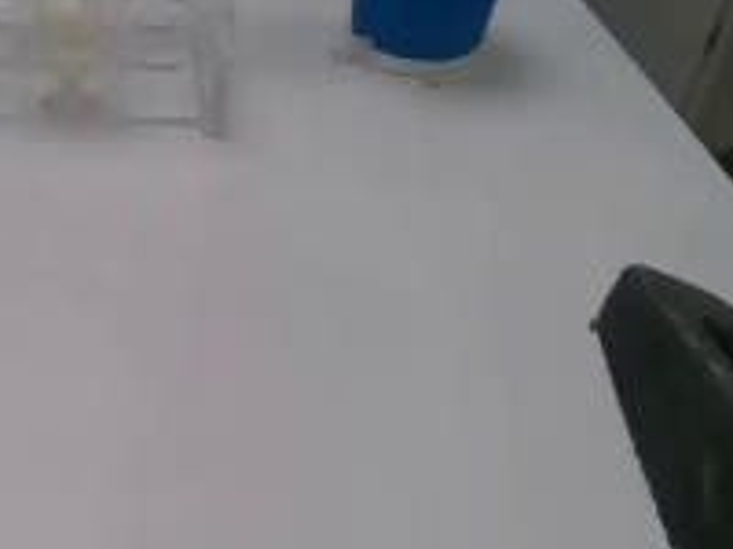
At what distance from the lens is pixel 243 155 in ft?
1.565

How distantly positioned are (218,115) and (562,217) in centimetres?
13.7

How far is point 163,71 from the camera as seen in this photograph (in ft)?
1.695

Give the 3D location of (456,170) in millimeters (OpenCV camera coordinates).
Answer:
(31, -40, 493)

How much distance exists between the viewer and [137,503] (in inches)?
12.68

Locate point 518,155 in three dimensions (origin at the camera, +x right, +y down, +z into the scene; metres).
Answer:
(0.056, -0.047, 0.508)

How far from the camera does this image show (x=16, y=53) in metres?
0.473

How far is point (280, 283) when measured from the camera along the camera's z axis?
16.26 inches

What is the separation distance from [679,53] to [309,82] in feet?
4.319

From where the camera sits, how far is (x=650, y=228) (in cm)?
47.8

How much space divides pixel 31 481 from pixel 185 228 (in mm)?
136

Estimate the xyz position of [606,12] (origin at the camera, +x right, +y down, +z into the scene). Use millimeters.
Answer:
(300, -345, 1740)

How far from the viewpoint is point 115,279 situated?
0.399 metres

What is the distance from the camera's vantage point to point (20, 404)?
1.125 feet

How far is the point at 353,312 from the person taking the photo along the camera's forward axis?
40.7cm

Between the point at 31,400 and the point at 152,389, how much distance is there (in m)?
0.037

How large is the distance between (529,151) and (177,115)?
0.141 metres
